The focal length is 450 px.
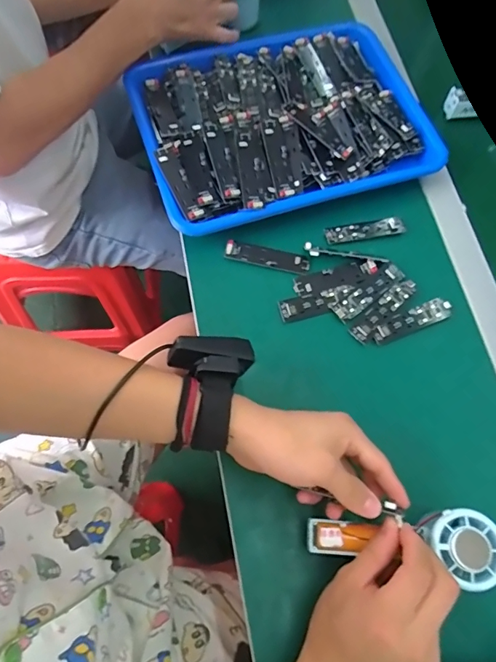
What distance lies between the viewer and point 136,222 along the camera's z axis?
71.7 cm

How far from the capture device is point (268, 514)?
0.41 m

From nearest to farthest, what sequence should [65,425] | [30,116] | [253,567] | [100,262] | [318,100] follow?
[65,425] < [253,567] < [30,116] < [318,100] < [100,262]

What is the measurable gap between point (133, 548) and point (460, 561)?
0.38 metres

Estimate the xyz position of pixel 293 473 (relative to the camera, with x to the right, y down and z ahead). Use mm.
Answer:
(34, 107, 337)

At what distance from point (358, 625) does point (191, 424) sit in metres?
0.18

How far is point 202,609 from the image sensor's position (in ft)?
1.76

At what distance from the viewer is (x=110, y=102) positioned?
786 millimetres

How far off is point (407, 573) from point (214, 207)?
0.38 meters

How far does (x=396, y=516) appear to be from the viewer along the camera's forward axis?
1.162 feet

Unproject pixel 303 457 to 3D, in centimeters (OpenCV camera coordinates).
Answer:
(4.2, 9.5, 33.4)

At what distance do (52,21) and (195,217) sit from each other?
0.43 metres

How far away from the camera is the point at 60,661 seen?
0.32m

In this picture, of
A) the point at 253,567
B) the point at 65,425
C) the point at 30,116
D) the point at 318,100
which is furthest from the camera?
the point at 318,100

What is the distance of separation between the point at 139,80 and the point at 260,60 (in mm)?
154

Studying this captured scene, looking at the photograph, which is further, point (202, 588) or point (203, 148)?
point (202, 588)

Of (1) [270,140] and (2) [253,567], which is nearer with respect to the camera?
(2) [253,567]

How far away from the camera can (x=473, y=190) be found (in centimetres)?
65.5

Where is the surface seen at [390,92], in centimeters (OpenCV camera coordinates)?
(17.8, -29.9, 56.0)

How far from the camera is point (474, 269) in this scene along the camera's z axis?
0.51 meters

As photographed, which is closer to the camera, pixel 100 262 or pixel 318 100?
pixel 318 100

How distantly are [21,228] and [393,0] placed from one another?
1.48m

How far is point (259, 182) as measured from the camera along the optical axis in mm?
485
